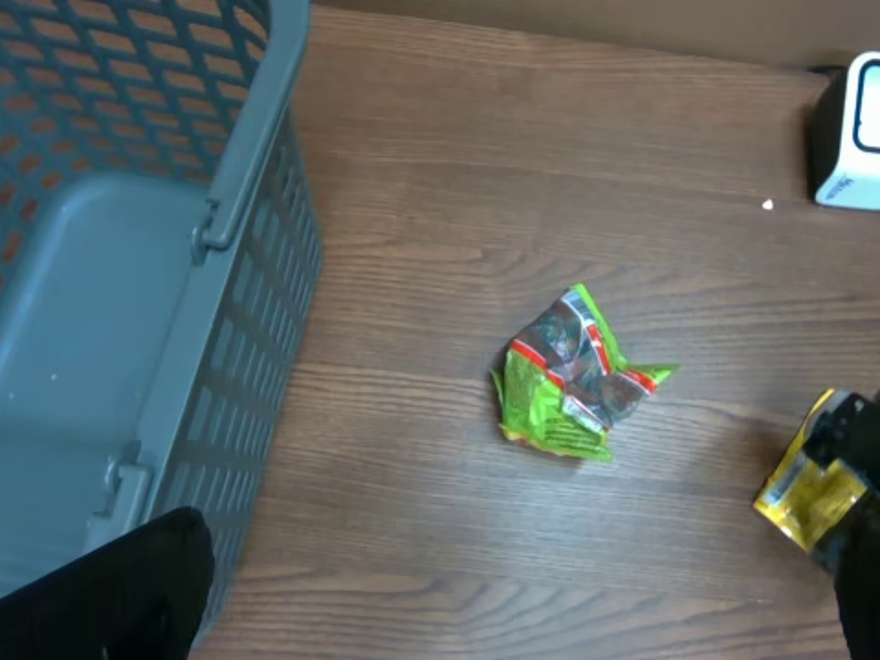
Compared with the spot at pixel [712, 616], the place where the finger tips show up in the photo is higher.
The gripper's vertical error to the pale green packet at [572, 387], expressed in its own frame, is 181 mm down.
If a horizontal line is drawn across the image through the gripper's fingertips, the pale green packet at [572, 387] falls above it.
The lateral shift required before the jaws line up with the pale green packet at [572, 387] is 44 mm to the right.
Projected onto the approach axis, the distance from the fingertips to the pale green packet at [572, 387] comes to 343 mm.
